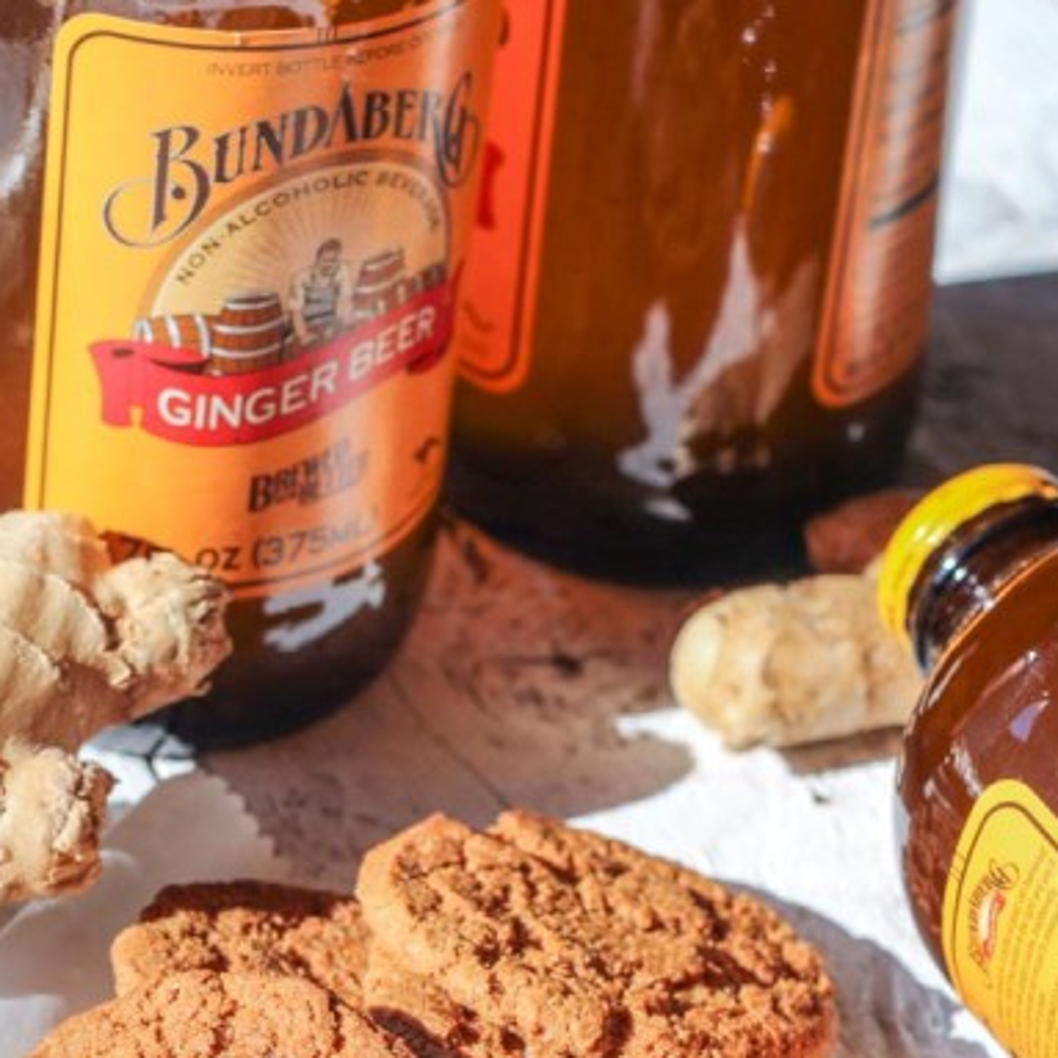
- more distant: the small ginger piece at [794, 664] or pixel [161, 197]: small ginger piece at [794, 664]
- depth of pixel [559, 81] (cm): 52
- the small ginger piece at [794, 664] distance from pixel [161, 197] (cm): 12
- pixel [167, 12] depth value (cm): 45
